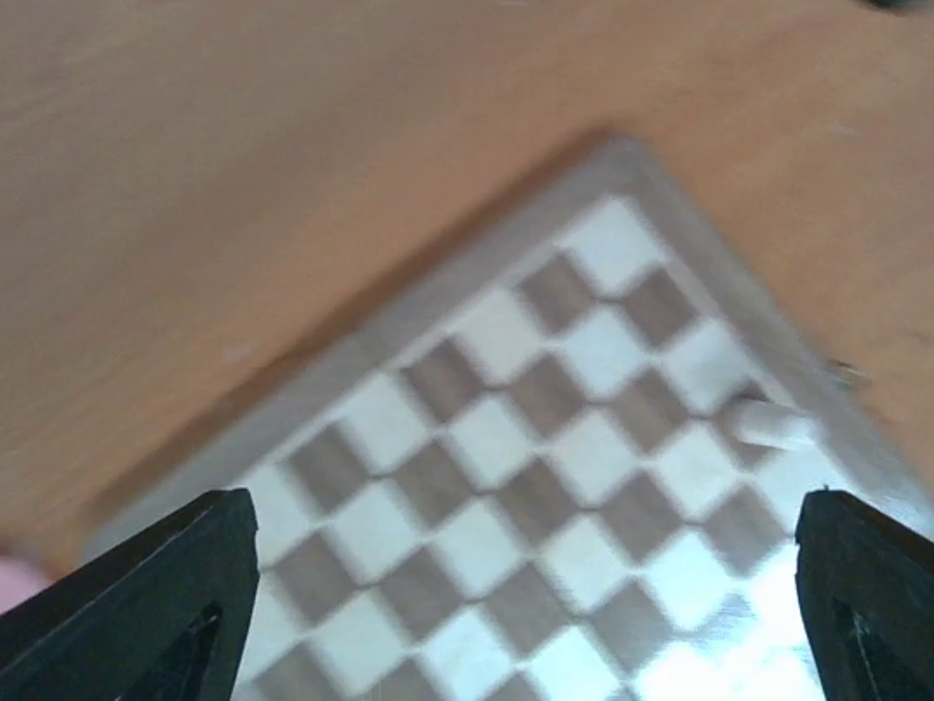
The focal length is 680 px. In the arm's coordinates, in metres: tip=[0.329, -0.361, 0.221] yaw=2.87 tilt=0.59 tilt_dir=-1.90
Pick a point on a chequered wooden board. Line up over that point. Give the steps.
Chequered wooden board: pixel (526, 514)
Spot straight below the gripper: (510, 440)
Offset right in the picture: about 0.006 m
Offset up in the picture: about -0.029 m
Picture right, in the arm's axes = (cos(yaw), sin(yaw)) = (cos(2.87), sin(2.87)) = (-0.963, 0.268)
Picture up, in the arm's axes = (-sin(yaw), cos(yaw)) = (-0.268, -0.963)
Move = offset right * picture right + offset up * picture up = 0.006 * (-0.963, 0.268) + (-0.029) * (-0.268, -0.963) = (0.002, 0.030) m
Target = tip + move = (0.329, -0.361) + (0.002, 0.030) = (0.331, -0.331) m
Length of the move = sqrt(0.002^2 + 0.030^2) = 0.030 m
Lined up to begin with (within 0.02 m)? 0.030 >= 0.02, so no
